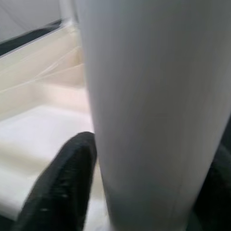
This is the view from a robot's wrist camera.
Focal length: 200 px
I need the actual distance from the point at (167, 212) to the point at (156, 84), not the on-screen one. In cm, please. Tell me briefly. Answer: Estimated: 4.3 cm.
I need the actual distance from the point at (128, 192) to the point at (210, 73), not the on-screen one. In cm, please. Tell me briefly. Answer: Estimated: 4.2 cm.
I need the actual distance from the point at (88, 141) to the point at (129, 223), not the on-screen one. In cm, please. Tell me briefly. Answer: Estimated: 3.4 cm.
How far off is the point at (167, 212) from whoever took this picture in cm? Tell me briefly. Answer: Its depth is about 6.4 cm.
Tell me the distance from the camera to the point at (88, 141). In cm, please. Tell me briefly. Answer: Maybe 8.0 cm.
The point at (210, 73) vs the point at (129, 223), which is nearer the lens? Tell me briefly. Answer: That's the point at (210, 73).
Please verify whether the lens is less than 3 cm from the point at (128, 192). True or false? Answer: False.
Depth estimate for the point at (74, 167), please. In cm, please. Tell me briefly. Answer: Roughly 6.9 cm from the viewpoint.
